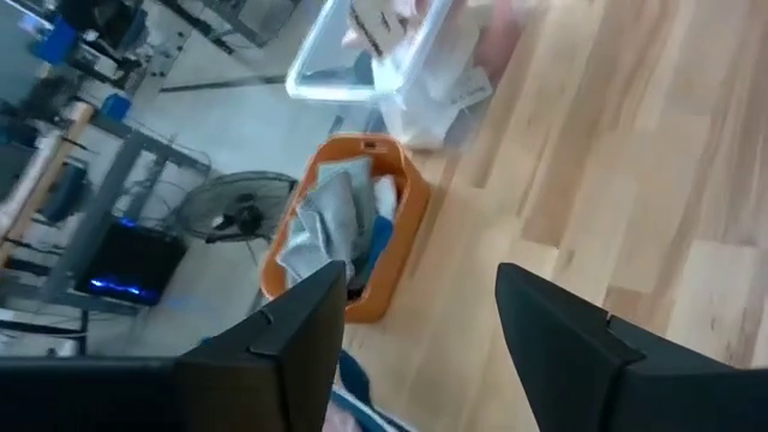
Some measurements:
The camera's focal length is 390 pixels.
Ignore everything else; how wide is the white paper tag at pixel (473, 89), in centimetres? About 3.2 cm.
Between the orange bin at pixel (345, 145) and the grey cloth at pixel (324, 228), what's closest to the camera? The grey cloth.
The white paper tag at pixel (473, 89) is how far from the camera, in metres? About 0.433 m.
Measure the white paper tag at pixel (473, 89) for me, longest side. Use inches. About 2.0 in.
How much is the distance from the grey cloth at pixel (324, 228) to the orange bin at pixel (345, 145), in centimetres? About 11.8 cm.
